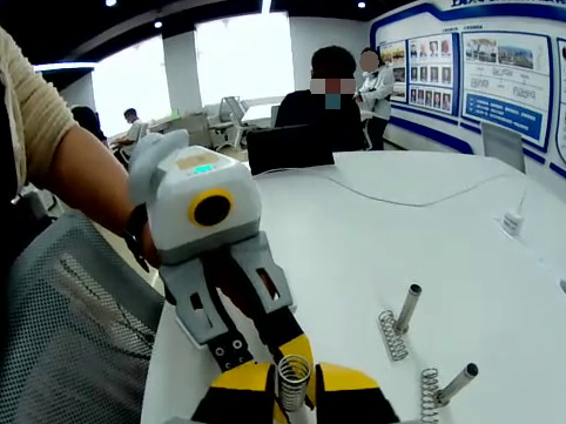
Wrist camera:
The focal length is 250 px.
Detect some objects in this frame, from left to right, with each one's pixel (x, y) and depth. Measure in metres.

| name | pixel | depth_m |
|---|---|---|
| gray mesh chair | [220, 127] | 3.907 |
| black laptop | [301, 146] | 0.586 |
| metal rod | [413, 293] | 0.189 |
| metal rod | [470, 371] | 0.123 |

